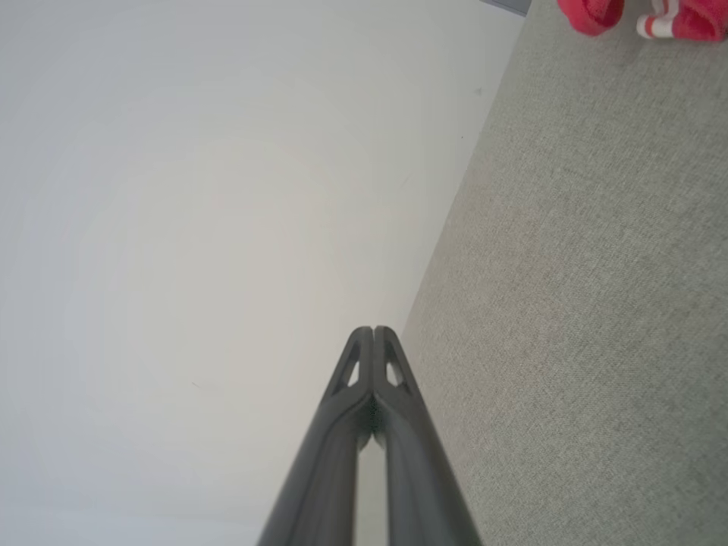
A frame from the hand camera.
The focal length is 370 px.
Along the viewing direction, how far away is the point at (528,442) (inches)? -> 7.7
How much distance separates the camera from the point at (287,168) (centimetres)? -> 54.1
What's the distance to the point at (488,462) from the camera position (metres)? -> 0.225
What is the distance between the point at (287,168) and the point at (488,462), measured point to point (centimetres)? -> 45.2
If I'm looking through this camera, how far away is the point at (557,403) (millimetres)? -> 182
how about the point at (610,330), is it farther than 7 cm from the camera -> Yes
